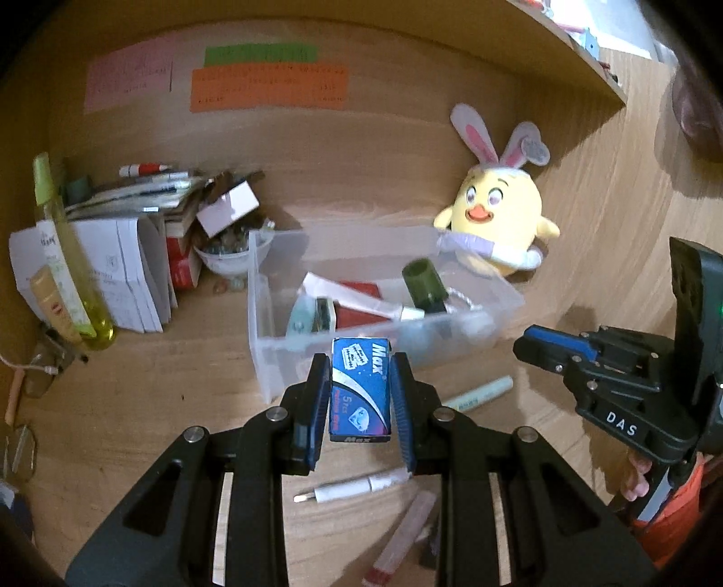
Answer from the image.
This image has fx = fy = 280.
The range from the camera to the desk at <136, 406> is 17 cm.
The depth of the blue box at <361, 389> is 11 cm.
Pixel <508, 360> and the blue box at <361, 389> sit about 24 cm from each other.
